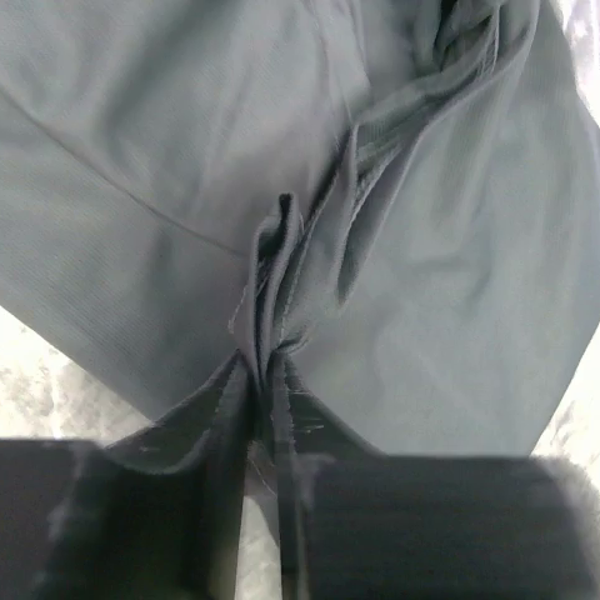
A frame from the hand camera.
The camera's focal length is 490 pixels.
Input: does the gripper need to shift right to line up with the grey cloth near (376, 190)
Return a boolean.
Output: True
